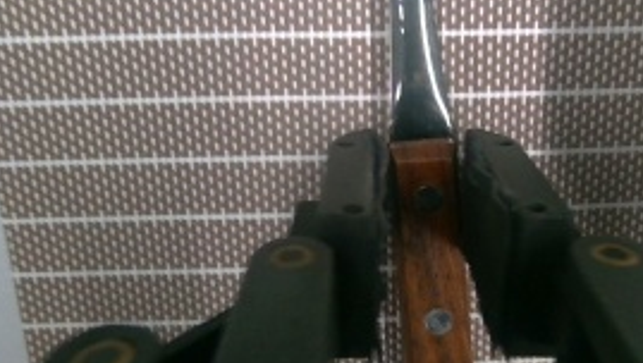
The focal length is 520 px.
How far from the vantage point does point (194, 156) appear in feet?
0.372

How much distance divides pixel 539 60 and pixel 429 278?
1.97 inches

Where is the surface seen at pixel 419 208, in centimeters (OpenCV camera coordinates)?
(1.7, 0.5, 9.0)

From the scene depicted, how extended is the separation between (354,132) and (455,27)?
0.029 meters

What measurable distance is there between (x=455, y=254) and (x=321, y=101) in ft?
0.135

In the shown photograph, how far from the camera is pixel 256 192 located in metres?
0.115

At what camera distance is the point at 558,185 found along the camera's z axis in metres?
0.110

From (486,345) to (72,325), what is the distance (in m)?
0.096

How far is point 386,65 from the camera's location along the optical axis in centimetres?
10.3

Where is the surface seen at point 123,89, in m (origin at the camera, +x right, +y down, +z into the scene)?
(-0.040, -0.019, 0.109)

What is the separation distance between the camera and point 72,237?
122 millimetres

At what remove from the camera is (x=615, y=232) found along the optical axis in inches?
4.44

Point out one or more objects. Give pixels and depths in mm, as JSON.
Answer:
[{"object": "fork", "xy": [421, 82], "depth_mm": 95}]

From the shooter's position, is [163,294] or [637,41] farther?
[163,294]

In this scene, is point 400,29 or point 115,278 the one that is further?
point 115,278

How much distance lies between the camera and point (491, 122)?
0.107 m

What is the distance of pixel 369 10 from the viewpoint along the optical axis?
10.1 centimetres
